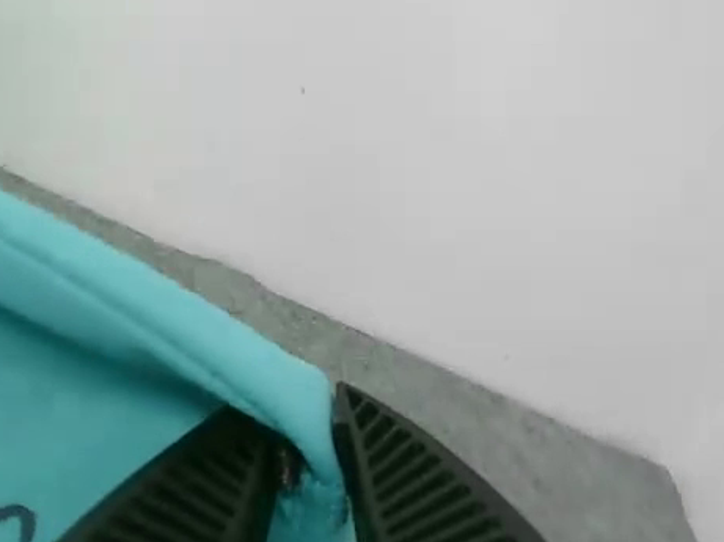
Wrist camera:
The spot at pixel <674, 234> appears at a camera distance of 461 mm.
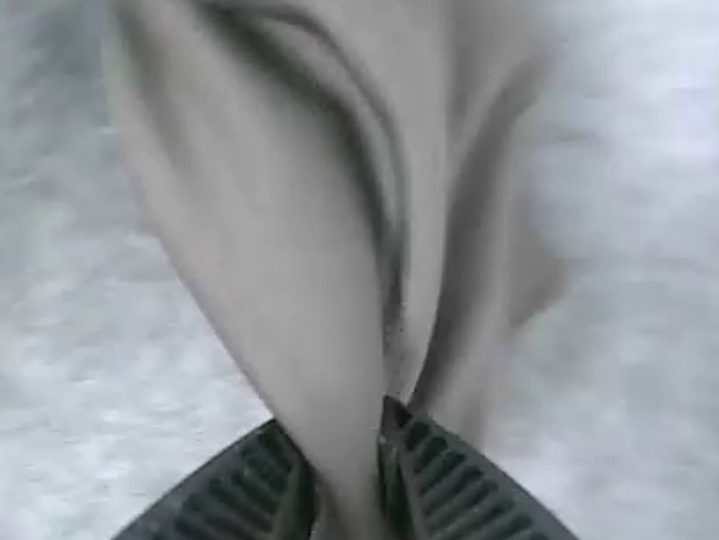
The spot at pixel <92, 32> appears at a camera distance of 226 mm.
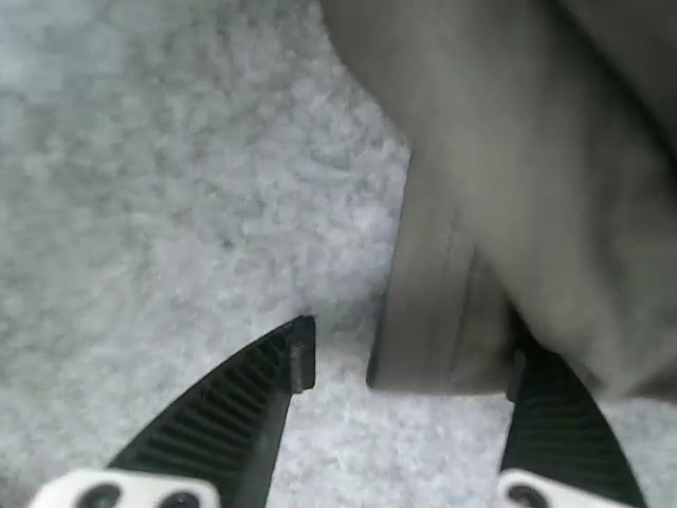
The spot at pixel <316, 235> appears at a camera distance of 108 mm.
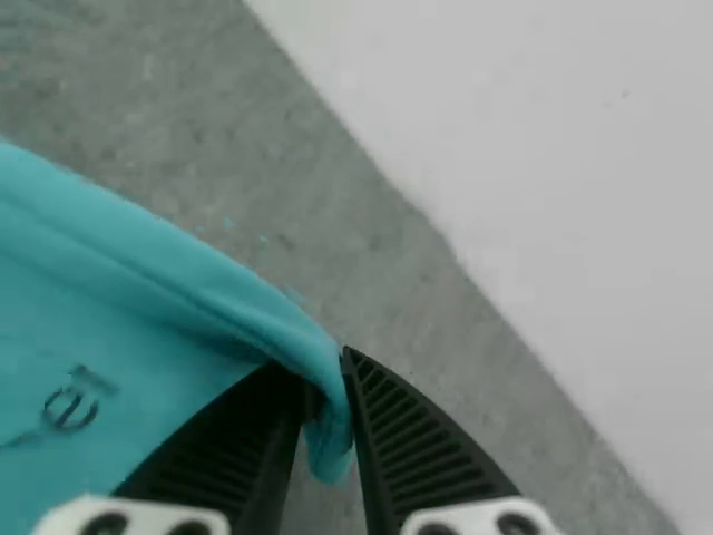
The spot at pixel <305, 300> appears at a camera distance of 230 mm.
